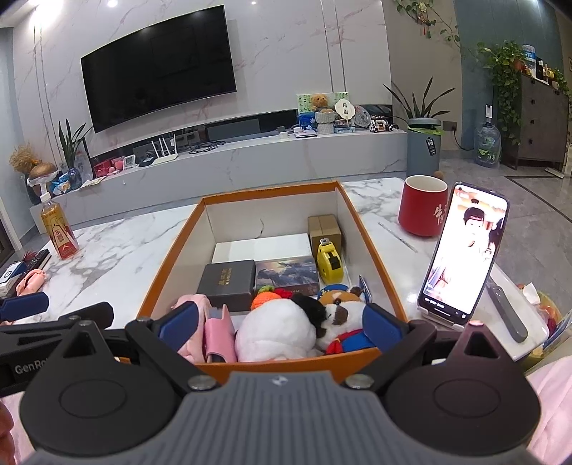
**Question:** Point to any plush toys.
**Answer:** [286, 331]

**Question:** Any idea how far the surface at [454, 202] is from the surface at [96, 294]?
**Answer:** 52.0 cm.

**Question:** Tell me the distance between the surface at [497, 310] and the dark case located at [227, 281].
**Answer:** 34.1 cm.

**Question:** Who's farther from the camera here, the surface at [212, 116] or the surface at [430, 240]?
**Answer:** The surface at [212, 116].

